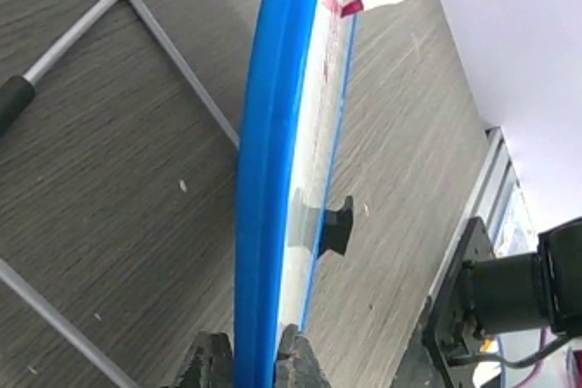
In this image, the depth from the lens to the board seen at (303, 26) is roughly 3.7 in.
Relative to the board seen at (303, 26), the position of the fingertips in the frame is lower.
